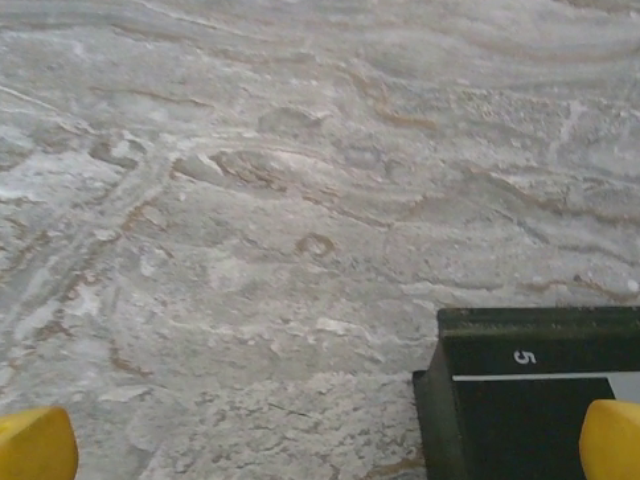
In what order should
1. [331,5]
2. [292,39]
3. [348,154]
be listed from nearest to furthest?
[348,154]
[292,39]
[331,5]

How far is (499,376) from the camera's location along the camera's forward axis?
0.129m

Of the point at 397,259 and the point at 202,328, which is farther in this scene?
the point at 397,259

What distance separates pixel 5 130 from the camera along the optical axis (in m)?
0.243

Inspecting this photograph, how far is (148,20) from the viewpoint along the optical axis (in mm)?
309

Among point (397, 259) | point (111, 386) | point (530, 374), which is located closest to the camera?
point (530, 374)

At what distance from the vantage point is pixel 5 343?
0.573ft

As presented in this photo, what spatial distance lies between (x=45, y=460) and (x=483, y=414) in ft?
0.305

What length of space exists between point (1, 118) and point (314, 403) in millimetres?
205

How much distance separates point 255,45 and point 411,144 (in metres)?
0.116

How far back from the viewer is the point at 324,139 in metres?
0.246

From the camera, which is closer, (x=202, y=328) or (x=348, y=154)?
(x=202, y=328)

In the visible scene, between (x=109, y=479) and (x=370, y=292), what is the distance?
10.3 cm

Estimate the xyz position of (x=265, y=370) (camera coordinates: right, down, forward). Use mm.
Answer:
(-18, 43, 172)

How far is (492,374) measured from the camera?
0.129 meters

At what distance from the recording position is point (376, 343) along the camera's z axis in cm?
17.9

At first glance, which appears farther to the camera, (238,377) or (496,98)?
(496,98)

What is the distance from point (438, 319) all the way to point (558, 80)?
209 millimetres

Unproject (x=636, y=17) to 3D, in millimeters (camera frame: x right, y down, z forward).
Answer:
(209, -147, 334)

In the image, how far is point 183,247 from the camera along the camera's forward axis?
0.203 meters

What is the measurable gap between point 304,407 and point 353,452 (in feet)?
0.067

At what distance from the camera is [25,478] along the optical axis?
81 mm

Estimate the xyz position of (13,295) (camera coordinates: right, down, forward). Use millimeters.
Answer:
(-111, 20, 186)
